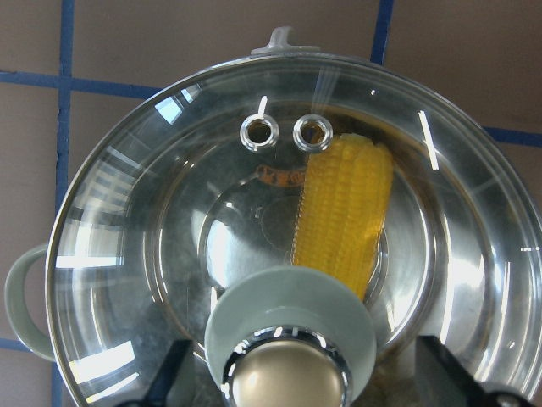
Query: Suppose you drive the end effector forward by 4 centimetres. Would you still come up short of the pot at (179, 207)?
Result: yes
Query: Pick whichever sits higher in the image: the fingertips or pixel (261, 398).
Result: the fingertips
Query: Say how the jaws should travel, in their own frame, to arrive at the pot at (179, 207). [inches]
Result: left: 2.8 inches; up: 1.9 inches; forward: 3.7 inches
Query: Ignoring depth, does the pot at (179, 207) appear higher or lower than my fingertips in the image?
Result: higher
